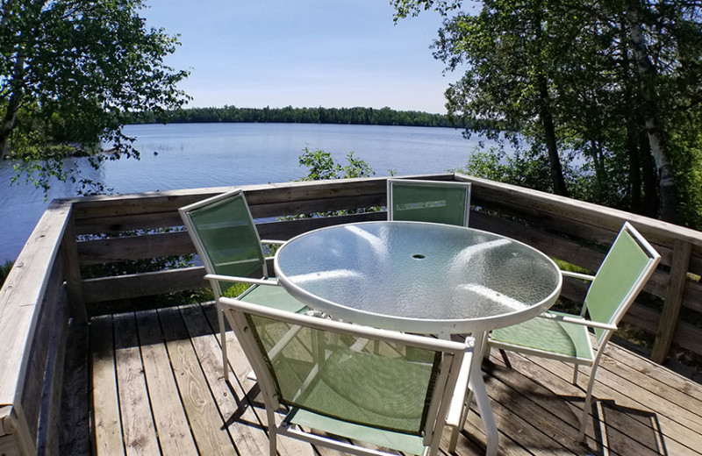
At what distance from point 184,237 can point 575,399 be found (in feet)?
8.13

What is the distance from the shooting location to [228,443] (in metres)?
1.79

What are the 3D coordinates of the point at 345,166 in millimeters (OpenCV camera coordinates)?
(-76, -822, 5879)

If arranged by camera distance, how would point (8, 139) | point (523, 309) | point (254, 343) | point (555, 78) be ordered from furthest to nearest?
1. point (555, 78)
2. point (8, 139)
3. point (523, 309)
4. point (254, 343)

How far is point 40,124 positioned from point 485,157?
10721 mm

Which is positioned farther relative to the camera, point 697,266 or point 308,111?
point 308,111

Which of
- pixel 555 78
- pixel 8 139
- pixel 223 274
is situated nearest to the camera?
pixel 223 274

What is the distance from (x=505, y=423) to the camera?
194cm

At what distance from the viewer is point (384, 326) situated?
4.64 ft

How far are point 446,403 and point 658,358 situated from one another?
2067 millimetres

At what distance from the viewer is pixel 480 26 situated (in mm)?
9156

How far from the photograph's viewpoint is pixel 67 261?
2639mm

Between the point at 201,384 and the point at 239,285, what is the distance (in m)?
2.17

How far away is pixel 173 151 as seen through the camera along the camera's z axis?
92.2 ft

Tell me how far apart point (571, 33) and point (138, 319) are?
28.5 feet

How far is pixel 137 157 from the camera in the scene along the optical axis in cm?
683

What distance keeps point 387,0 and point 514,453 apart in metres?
9.04

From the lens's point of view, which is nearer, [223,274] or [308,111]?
[223,274]

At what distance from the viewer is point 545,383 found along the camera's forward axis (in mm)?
2240

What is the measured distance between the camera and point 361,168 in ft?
18.2

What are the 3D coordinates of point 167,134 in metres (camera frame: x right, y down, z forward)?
(-17.25, -8.77, 41.53)

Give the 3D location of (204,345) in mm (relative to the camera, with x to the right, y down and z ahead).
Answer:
(-851, 679, 2564)

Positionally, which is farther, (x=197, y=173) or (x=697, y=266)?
(x=197, y=173)
